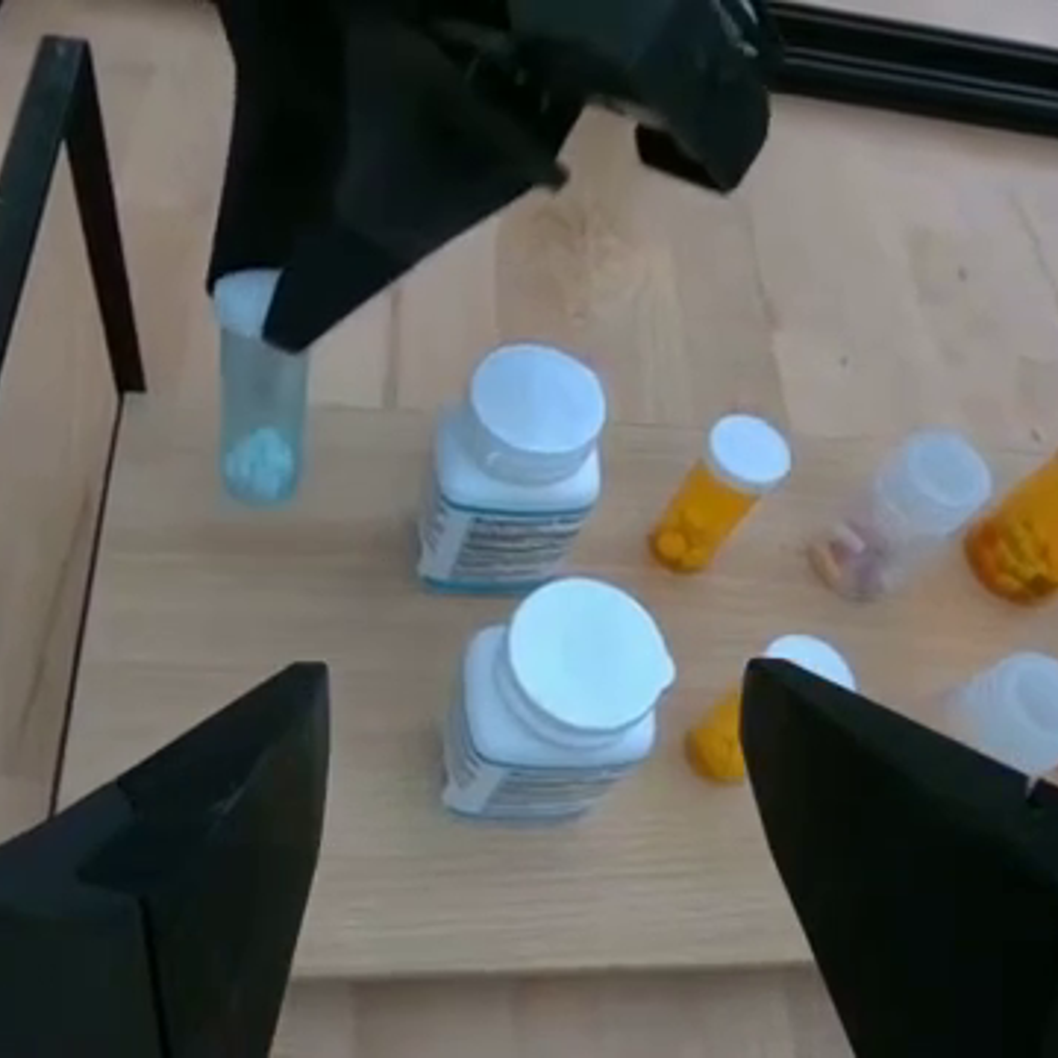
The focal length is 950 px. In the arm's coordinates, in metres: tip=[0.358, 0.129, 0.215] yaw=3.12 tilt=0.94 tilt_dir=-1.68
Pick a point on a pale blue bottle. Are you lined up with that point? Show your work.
Pale blue bottle: pixel (257, 412)
Spot straight below the gripper: (402, 957)
Gap right in the image ~ -0.050 m
Gap up in the image ~ 0.124 m
Image right, in the arm's axes = (cos(yaw), sin(yaw)) = (cos(3.12), sin(3.12)) = (-1.000, 0.022)
Image up, in the arm's axes = (-sin(yaw), cos(yaw)) = (-0.022, -1.000)
Move = gap right * image right + gap up * image up = -0.050 * (-1.000, 0.022) + 0.124 * (-0.022, -1.000) = (0.047, -0.125) m
Goal = tip + move = (0.358, 0.129) + (0.047, -0.125) = (0.405, 0.004) m
Length of the move = sqrt(0.047**2 + (-0.125)**2) = 0.134 m
Lined up (within 0.02 m)? 0.134 >= 0.02, so no
